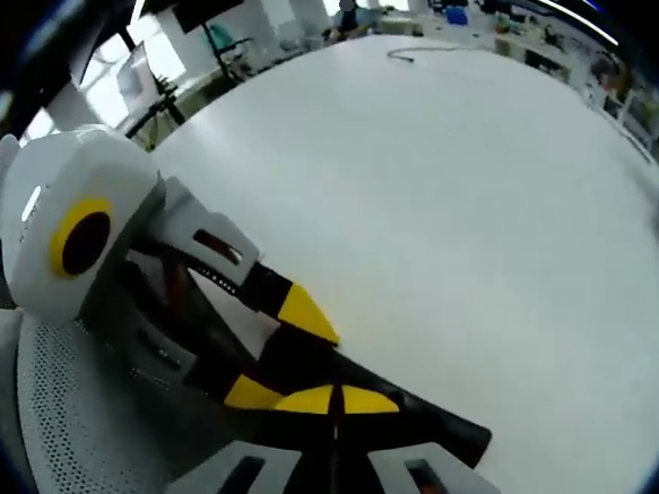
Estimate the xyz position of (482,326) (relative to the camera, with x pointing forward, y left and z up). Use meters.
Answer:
(0.125, -0.098, -0.049)

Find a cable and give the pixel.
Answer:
[423,49]

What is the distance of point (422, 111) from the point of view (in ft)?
0.918

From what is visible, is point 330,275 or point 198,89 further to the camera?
point 198,89

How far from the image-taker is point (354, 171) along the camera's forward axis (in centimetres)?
23.1

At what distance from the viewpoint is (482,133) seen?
0.232 meters

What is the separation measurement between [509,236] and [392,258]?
0.340ft

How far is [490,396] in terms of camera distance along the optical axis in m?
0.099

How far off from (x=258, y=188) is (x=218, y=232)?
0.163 m

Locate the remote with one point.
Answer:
(447, 431)

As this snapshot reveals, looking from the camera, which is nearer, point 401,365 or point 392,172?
point 401,365

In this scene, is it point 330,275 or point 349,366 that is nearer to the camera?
point 349,366

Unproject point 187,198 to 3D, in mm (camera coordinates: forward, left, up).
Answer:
(95, 65, 24)

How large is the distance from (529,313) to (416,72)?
490 millimetres

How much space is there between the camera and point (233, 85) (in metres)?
1.488

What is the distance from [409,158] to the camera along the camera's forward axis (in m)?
0.227

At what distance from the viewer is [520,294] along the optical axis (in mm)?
128

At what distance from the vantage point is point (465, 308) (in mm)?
135

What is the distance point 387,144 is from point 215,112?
0.499 meters
